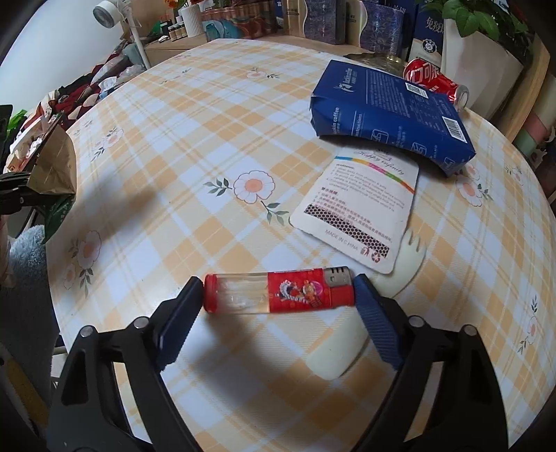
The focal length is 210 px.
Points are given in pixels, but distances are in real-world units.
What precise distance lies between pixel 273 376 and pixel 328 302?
5.2 cm

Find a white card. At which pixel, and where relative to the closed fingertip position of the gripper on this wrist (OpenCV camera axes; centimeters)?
(358,205), offset (4.9, -4.7, -0.1)

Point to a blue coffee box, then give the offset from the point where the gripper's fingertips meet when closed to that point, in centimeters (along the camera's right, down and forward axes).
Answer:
(389, 111), offset (8.7, -12.4, 0.7)

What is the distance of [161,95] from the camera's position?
0.262m

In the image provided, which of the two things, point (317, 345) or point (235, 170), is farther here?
point (235, 170)

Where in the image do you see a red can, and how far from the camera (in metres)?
[434, 80], 0.200 metres

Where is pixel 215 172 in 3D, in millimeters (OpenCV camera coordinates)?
(-51, -41, 166)

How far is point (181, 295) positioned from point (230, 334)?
0.127 ft

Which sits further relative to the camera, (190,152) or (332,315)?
(190,152)

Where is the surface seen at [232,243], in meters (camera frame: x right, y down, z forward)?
(-0.029, 0.013, 0.135)

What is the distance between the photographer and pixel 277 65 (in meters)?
0.278

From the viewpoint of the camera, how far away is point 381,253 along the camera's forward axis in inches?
4.48

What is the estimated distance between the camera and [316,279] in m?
0.112

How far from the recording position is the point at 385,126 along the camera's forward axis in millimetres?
135

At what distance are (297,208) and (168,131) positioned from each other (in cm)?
17.9

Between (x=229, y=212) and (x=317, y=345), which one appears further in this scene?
(x=229, y=212)

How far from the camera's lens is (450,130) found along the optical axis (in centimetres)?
13.0

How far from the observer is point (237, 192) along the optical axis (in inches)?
6.10

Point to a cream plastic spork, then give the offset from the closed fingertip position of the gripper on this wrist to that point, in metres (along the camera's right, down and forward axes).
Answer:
(340, 351), offset (0.034, 0.035, -0.029)

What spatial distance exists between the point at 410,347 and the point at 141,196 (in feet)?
0.683

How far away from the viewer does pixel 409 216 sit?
0.454 ft
